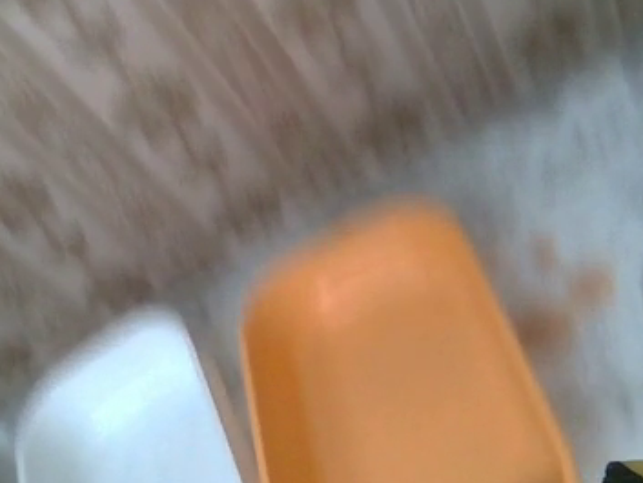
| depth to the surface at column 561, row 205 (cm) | 51 |
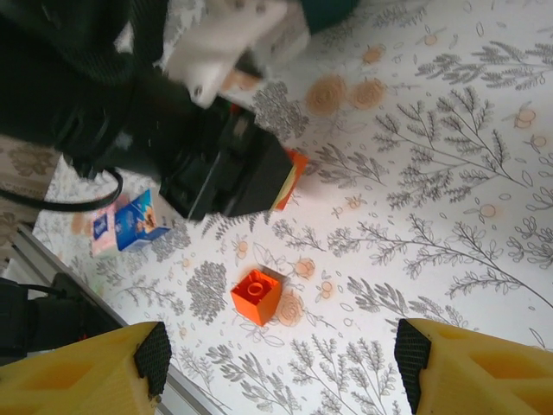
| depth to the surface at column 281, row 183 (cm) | 22 |
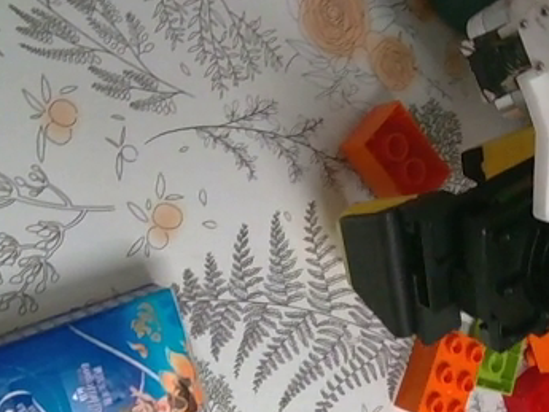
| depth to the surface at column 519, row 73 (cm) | 20 |
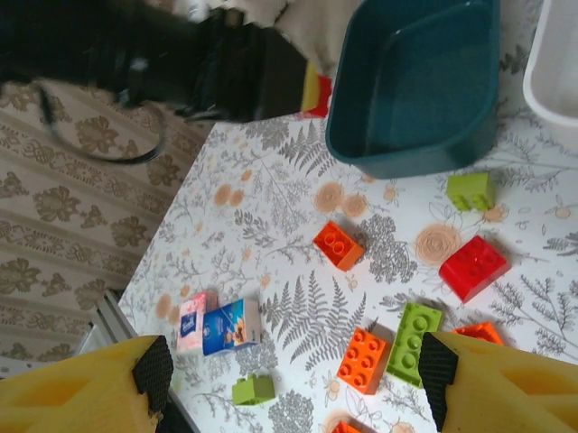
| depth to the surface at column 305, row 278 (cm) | 41 |
